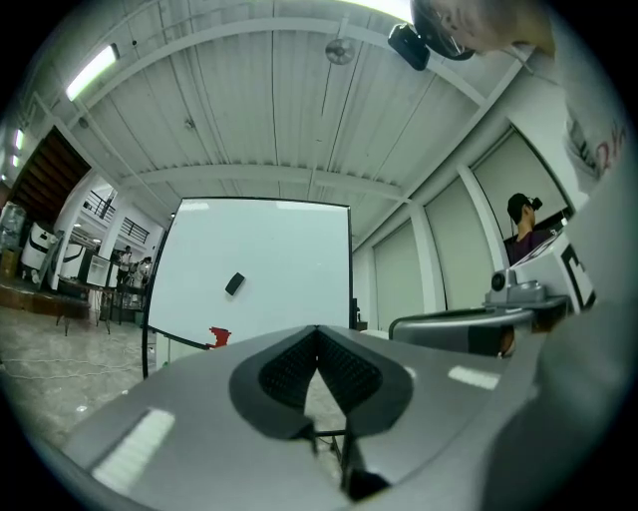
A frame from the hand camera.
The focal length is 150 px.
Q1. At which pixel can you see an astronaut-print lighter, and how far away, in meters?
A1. There isn't an astronaut-print lighter in this view.

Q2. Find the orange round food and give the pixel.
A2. I don't see an orange round food.

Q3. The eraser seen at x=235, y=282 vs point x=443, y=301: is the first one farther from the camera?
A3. no

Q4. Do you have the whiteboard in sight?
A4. yes

